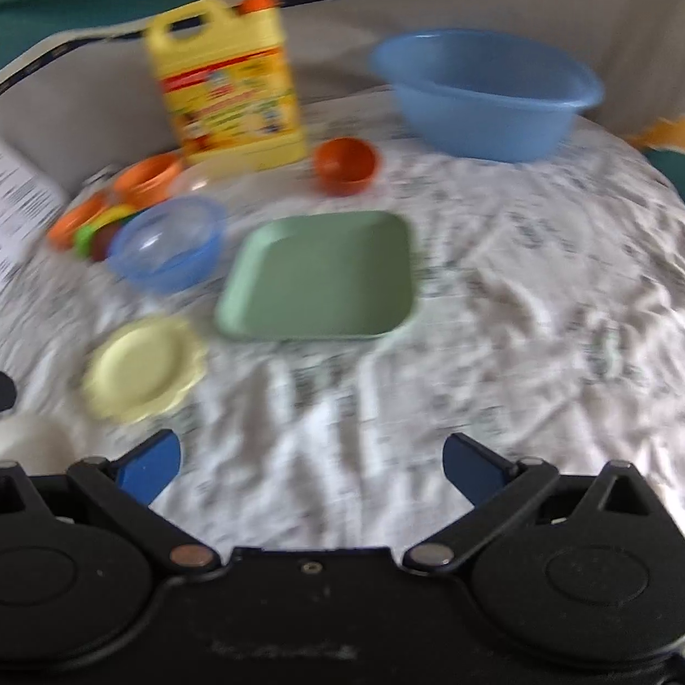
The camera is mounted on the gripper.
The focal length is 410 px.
From the image, the width of the green square plate at (x=323, y=277) is estimated at 15.0 centimetres.
The camera sees the green square plate at (x=323, y=277) at a depth of 31.5 centimetres.
Looking at the yellow detergent jug and the pale yellow scalloped plate at (x=144, y=368), the camera sits closer to the pale yellow scalloped plate.
